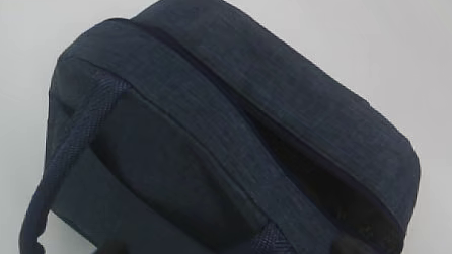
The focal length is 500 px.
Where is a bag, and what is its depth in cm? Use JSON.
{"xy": [204, 149], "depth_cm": 24.0}
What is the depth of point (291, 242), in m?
0.230
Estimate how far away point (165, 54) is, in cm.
27.3
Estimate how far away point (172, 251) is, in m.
0.314
